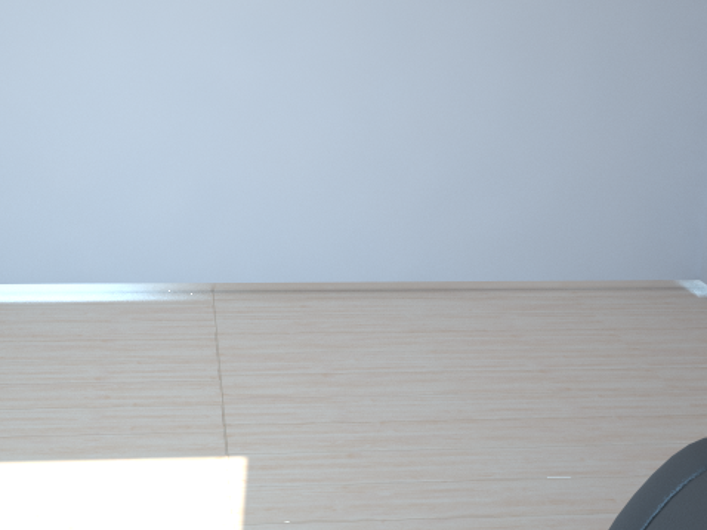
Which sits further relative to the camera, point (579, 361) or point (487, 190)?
point (487, 190)

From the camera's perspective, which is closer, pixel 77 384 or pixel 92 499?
pixel 92 499

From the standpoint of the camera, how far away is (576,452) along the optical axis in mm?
4252

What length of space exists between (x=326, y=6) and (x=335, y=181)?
78 cm

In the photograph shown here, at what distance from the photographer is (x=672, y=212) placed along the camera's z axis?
614 centimetres

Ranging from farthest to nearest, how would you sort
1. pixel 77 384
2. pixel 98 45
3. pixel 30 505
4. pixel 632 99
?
1. pixel 632 99
2. pixel 98 45
3. pixel 77 384
4. pixel 30 505

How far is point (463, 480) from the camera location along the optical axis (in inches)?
158

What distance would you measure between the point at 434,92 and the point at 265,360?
1562 millimetres

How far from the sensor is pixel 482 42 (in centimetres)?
583

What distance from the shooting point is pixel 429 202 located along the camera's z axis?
19.6ft

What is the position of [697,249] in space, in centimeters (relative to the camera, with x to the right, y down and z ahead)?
(163, -7, 621)

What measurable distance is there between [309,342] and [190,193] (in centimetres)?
101

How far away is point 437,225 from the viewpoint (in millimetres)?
6012

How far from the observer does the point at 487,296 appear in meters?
6.01

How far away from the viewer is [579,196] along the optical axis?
19.9 feet

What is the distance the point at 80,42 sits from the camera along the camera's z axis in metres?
5.60

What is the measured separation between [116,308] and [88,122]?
82cm

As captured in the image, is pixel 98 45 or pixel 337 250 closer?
pixel 98 45

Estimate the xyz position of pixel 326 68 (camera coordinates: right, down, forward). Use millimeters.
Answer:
(-121, -864, 5766)

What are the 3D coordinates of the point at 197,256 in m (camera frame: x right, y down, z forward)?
(-0.70, -0.04, 5.91)

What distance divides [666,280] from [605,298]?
1.26 ft

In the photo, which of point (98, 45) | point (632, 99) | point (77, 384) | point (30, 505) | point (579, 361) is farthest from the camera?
point (632, 99)

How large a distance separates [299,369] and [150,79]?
1556mm
